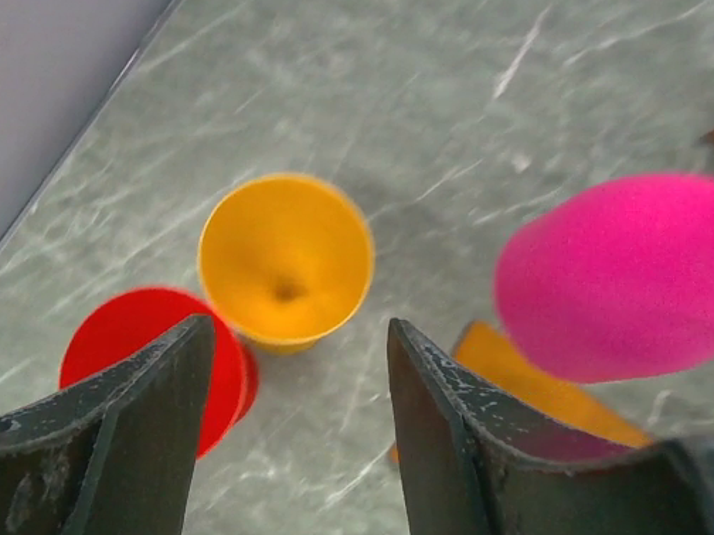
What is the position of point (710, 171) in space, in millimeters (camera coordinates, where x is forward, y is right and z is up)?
(500, 309, 84)

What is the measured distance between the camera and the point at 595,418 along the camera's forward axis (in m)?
0.42

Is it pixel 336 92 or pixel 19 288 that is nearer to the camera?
pixel 19 288

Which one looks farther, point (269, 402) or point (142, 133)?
point (142, 133)

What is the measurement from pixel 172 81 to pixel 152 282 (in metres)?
0.17

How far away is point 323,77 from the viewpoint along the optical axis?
47.0cm

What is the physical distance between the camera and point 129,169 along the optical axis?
42.9 cm

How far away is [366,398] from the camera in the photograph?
1.366ft

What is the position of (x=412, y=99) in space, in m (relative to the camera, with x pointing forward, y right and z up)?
(0.476, 0.047, 0.143)

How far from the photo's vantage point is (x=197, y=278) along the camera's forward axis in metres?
0.42

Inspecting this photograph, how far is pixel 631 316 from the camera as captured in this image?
19.2cm

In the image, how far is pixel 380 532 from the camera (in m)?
0.40

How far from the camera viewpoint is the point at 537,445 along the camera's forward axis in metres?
0.07

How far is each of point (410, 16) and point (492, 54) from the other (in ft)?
0.26

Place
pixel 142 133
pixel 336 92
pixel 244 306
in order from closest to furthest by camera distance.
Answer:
pixel 244 306 < pixel 142 133 < pixel 336 92

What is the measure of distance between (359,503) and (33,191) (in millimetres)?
349

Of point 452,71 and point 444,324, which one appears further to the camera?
point 452,71

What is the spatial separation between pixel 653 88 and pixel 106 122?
478 mm

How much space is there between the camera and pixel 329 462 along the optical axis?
0.40 metres

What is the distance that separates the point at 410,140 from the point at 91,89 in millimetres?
268

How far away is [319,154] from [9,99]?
0.23 meters

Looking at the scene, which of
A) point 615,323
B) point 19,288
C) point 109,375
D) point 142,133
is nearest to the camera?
point 109,375

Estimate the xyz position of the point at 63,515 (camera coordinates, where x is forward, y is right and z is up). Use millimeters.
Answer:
(66, -36, -31)
